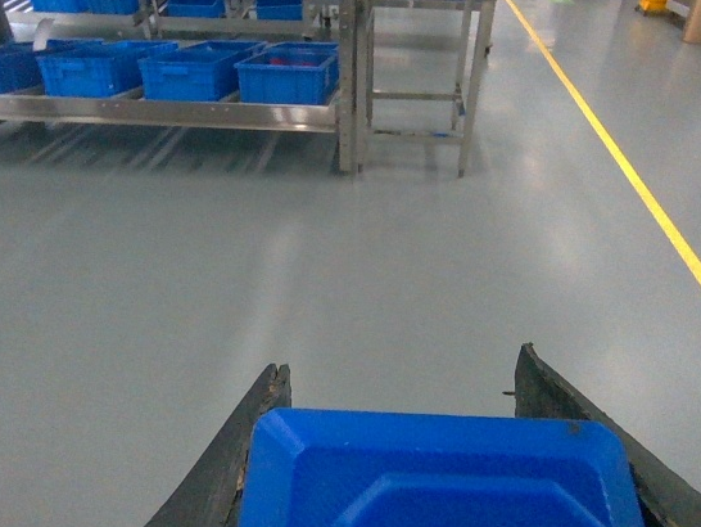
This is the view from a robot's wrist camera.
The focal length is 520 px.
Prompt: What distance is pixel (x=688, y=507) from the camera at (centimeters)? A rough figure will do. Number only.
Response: 6

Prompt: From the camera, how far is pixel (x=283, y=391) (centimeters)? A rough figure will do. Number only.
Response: 7

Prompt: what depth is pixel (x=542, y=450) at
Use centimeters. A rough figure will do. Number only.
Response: 7

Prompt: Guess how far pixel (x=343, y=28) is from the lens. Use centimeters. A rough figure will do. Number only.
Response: 197

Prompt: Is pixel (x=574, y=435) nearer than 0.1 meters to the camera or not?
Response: yes

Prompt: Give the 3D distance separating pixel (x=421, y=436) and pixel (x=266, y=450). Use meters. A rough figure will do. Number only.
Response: 0.02

